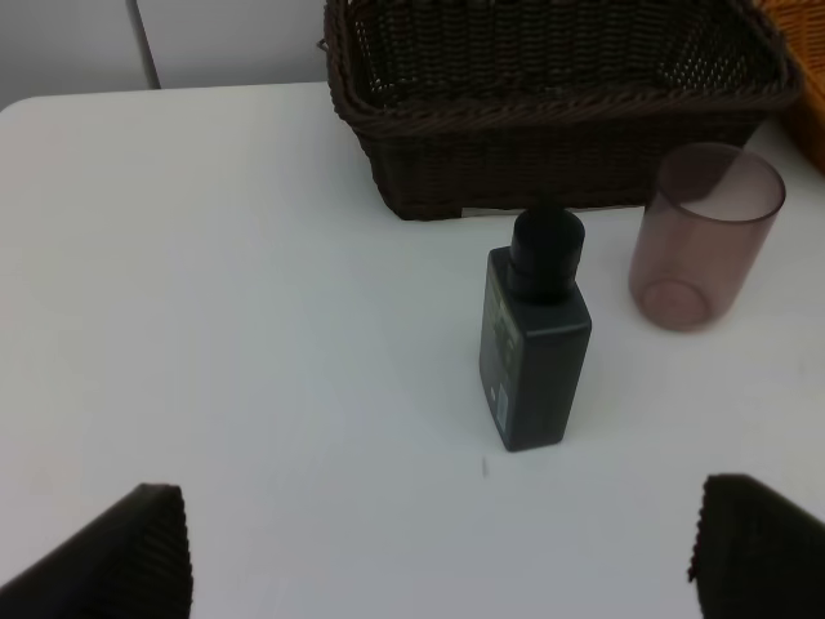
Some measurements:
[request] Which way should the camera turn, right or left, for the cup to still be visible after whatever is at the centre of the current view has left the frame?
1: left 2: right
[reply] 2
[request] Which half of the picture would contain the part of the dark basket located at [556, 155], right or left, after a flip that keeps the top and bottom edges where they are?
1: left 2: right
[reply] 1
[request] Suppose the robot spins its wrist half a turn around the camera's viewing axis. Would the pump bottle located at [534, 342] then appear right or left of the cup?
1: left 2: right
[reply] 2
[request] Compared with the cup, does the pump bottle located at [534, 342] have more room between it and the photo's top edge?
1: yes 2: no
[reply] 1
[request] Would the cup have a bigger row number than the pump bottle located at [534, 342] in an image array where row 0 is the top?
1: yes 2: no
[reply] 2
